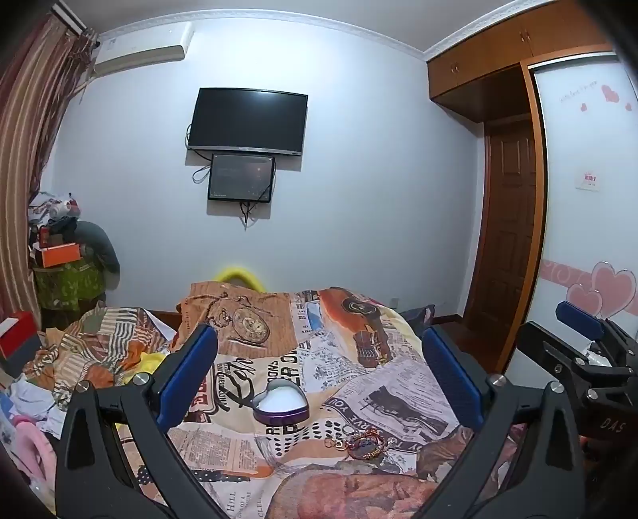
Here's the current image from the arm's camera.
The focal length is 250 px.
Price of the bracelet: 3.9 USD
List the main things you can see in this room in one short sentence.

There is a bed with a newspaper-print cover, a heart-shaped container, a bracelet, a wall-mounted TV, an air conditioner, a curtain, a wooden door and wooden cabinets.

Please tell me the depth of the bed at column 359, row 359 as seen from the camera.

60 cm

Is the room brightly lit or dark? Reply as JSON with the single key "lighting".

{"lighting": "brightly lit"}

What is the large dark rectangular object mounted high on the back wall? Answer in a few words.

A flat-screen TV

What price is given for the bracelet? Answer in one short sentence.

The bracelet's price is 3.9 USD.

